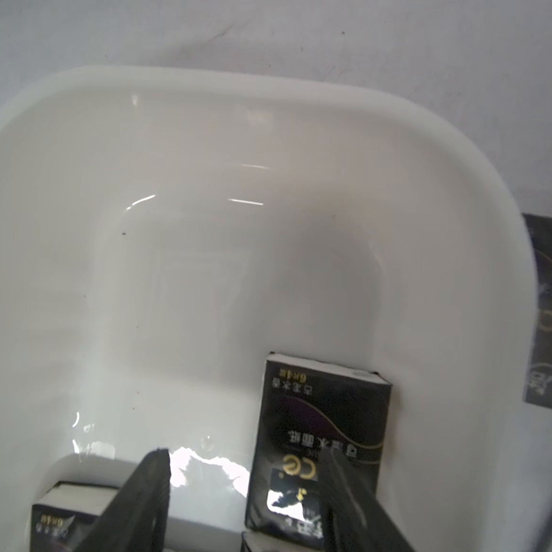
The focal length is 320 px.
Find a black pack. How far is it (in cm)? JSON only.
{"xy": [323, 425], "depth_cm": 11.9}
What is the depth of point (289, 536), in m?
0.121
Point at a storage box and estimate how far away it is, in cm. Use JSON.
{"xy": [195, 84], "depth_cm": 8.4}
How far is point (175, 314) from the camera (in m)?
0.150
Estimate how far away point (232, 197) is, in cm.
14.6
